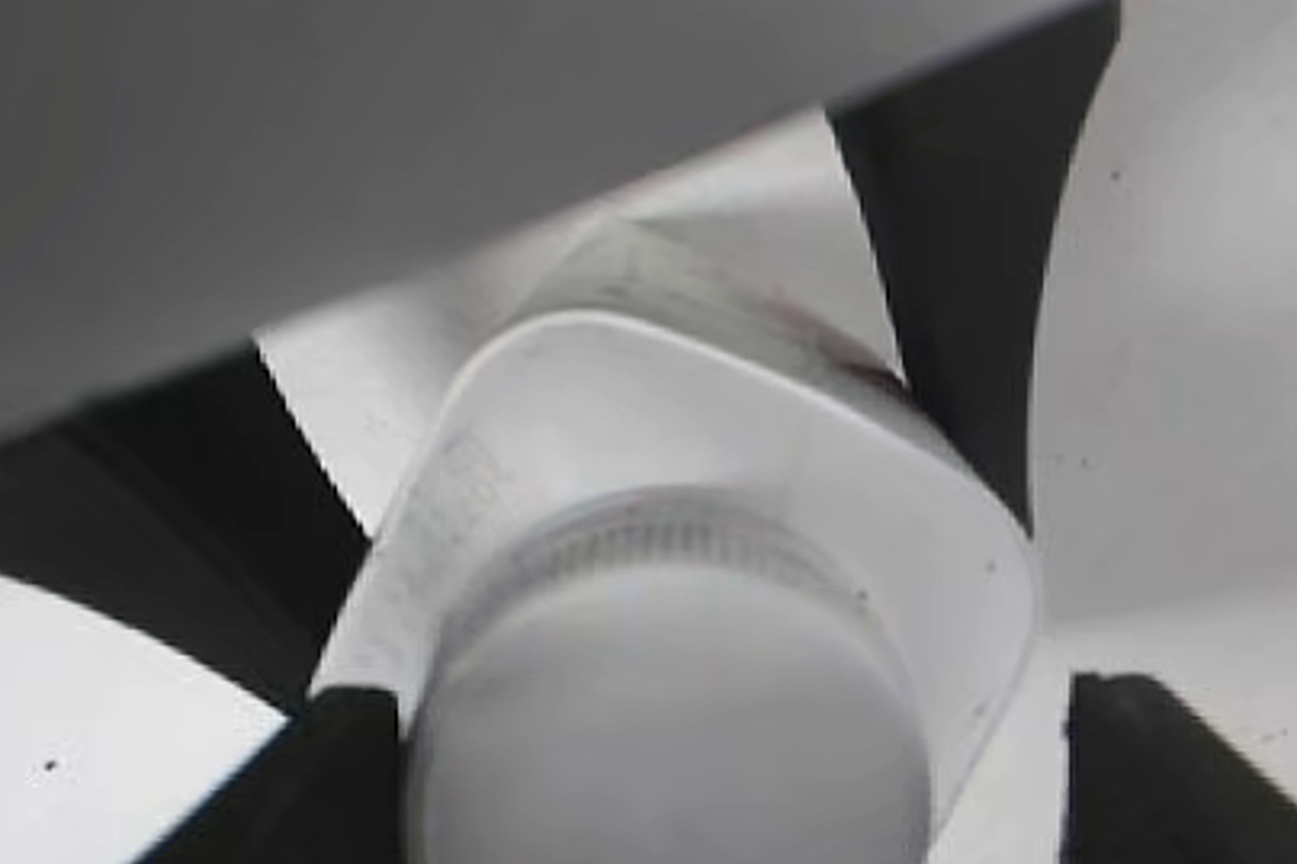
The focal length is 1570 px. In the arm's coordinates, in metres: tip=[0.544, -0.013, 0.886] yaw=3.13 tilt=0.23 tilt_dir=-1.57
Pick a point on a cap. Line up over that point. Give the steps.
Cap: pixel (669, 772)
Going straight down, the gripper lands at: (740, 802)
Gap right in the picture ≈ -0.005 m
Gap up in the picture ≈ 0.005 m
Picture right, in the arm's axes = (cos(yaw), sin(yaw)) = (cos(3.13), sin(3.13)) = (-1.000, 0.012)
Picture up, in the arm's axes = (-sin(yaw), cos(yaw)) = (-0.012, -1.000)
Move = gap right × picture right + gap up × picture up = -0.005 × (-1.000, 0.012) + 0.005 × (-0.012, -1.000) = (0.005, -0.005) m
Target = tip + move = (0.544, -0.013) + (0.005, -0.005) = (0.549, -0.018) m
Length of the move = √(0.005² + (-0.005)²) = 0.007 m
Lined up to begin with (within 0.02 m)? 0.007 < 0.02, so yes
